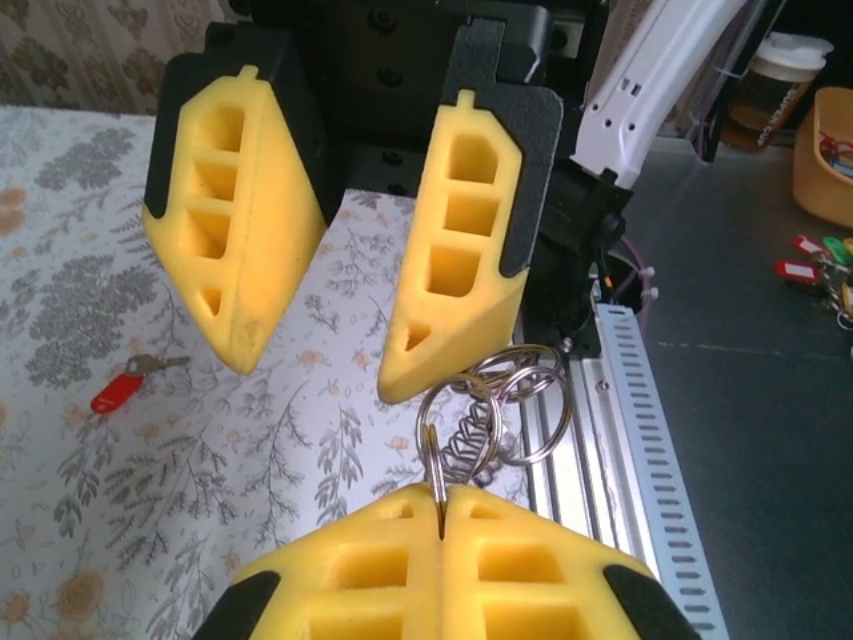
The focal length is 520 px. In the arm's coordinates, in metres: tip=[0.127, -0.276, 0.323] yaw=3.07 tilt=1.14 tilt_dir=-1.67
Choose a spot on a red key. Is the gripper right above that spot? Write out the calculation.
Red key: at (123, 387)
Going straight down, the gripper lands: below the image
Error right in the image ≈ -0.246 m
Error up in the image ≈ 0.200 m
Image right, in the arm's axes = (cos(yaw), sin(yaw)) = (cos(3.07), sin(3.07)) = (-0.997, 0.072)
Image up, in the arm's axes = (-sin(yaw), cos(yaw)) = (-0.072, -0.997)
Move = error right · image right + error up · image up = -0.246 · (-0.997, 0.072) + 0.200 · (-0.072, -0.997) = (0.231, -0.217) m
Target = tip + move = (0.127, -0.276) + (0.231, -0.217) = (0.358, -0.493) m
Distance to move = √(0.231² + (-0.217)²) = 0.317 m
Lined up (within 0.02 m)? 0.317 ≥ 0.02, so no
